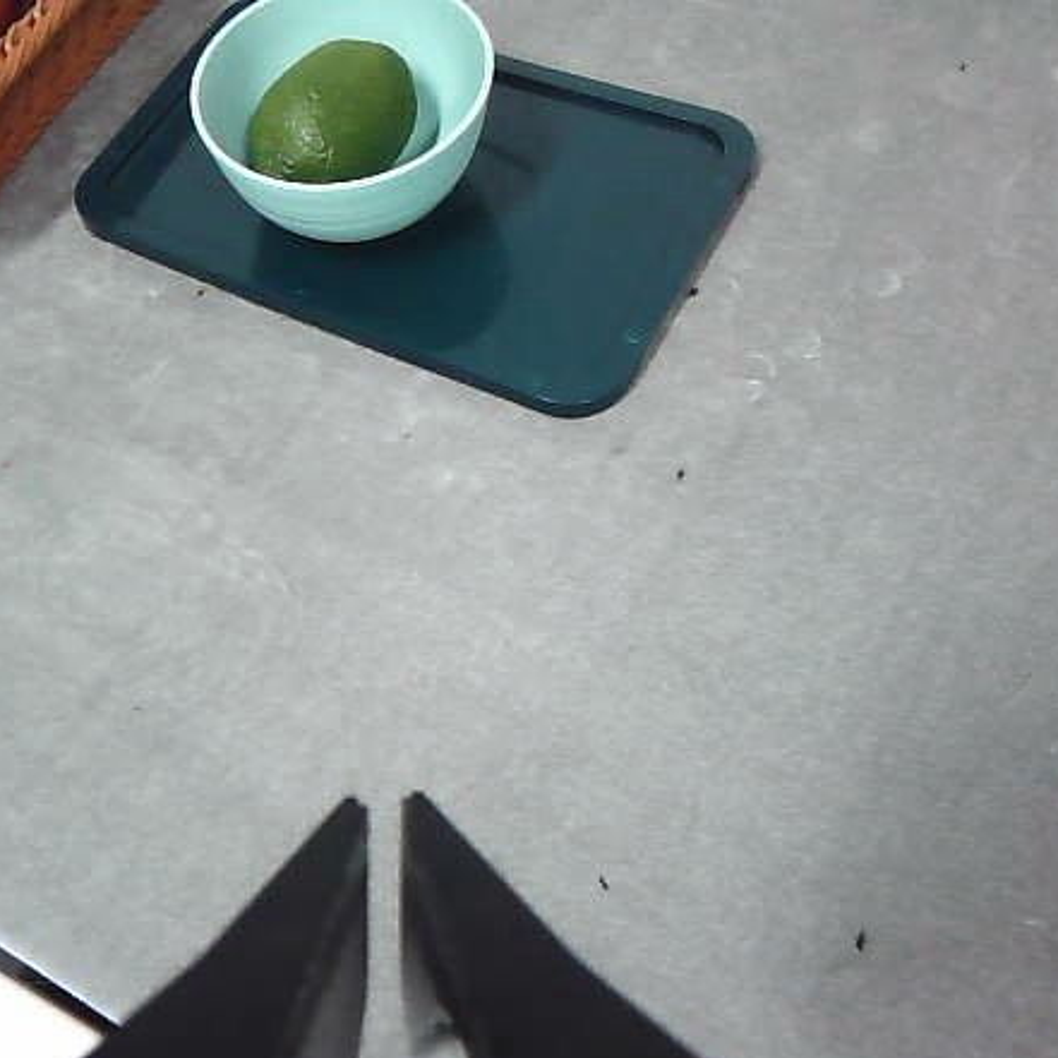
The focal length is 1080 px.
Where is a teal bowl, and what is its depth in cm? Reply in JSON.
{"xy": [442, 149], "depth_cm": 40.3}
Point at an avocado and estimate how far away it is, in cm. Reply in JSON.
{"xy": [334, 109], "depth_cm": 42.3}
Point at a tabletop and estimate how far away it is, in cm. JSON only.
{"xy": [310, 600], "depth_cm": 39.1}
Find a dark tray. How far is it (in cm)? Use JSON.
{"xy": [600, 243], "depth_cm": 44.4}
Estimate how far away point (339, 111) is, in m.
0.423
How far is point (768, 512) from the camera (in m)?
0.385
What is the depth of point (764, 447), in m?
0.397
